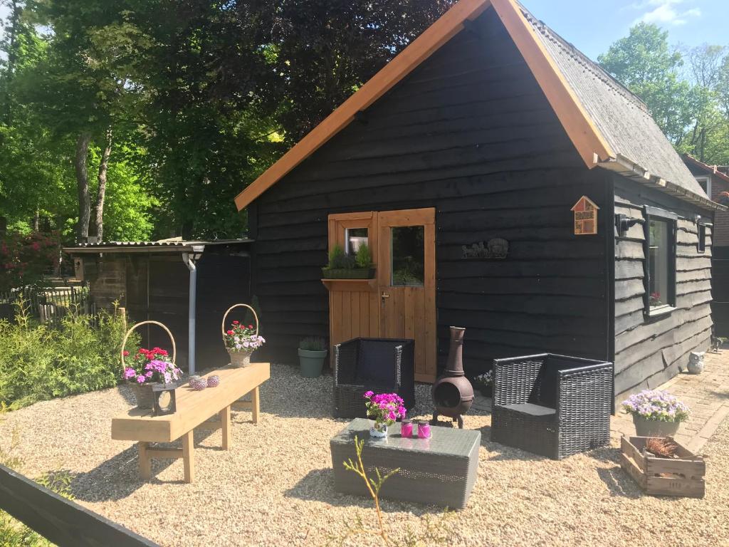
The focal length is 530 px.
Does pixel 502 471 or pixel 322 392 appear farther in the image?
pixel 322 392

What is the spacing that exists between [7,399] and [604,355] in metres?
7.21

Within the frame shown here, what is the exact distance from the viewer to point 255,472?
442 centimetres

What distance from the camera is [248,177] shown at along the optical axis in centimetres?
1547

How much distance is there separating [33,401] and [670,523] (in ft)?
23.2

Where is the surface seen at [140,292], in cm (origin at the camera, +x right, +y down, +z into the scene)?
(-390, 33, 923)

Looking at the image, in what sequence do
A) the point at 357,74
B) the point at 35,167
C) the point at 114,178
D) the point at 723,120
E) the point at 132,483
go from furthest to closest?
1. the point at 723,120
2. the point at 114,178
3. the point at 35,167
4. the point at 357,74
5. the point at 132,483

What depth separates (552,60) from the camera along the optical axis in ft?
19.7

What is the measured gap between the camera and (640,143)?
25.4ft

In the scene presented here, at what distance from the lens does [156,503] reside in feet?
12.8

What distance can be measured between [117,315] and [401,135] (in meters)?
5.36

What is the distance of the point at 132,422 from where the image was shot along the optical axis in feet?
12.8

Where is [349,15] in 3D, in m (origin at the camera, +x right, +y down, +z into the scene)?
(-0.37, -6.51, 13.38)

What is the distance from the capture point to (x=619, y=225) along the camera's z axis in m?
5.95

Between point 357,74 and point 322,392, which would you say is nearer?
point 322,392

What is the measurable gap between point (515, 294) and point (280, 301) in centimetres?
393

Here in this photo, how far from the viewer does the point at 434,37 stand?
6910mm

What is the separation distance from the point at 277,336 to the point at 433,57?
4.93m

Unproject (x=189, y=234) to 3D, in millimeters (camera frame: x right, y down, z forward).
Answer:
(-5001, -1106, 15102)

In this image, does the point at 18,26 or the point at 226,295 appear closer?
the point at 226,295

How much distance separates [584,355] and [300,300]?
439cm

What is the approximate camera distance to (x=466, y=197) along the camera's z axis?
696cm

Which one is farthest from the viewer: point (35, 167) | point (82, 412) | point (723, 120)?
point (723, 120)
